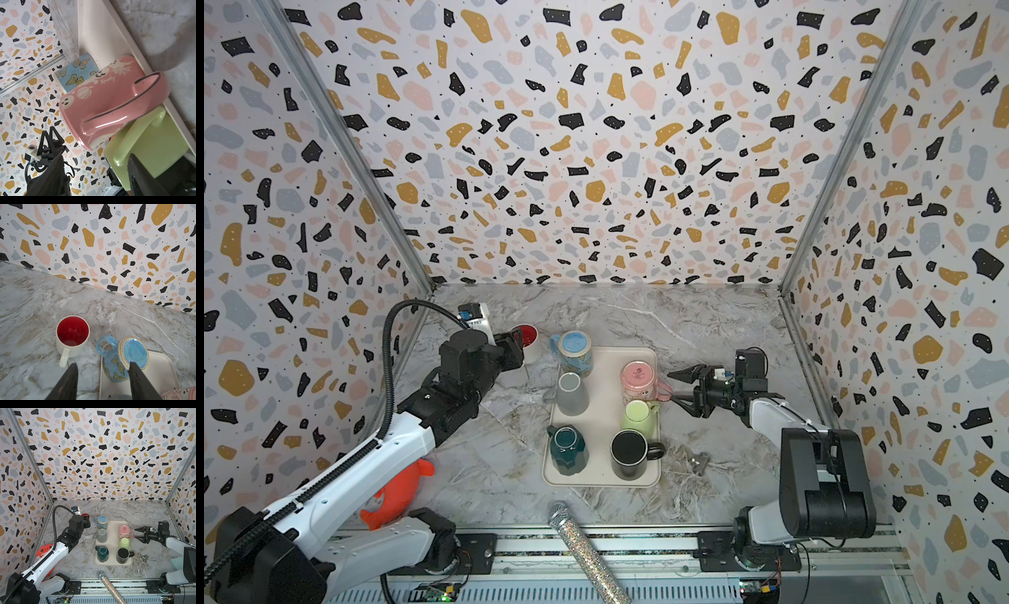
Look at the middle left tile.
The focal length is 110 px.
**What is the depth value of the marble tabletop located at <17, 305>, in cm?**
37.3

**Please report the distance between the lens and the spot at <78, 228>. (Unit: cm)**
39.8

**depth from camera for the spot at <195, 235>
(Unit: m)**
0.391

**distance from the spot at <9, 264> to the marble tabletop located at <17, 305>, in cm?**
22.4

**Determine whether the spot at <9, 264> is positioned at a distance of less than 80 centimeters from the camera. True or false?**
true

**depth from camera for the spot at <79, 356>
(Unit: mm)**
325

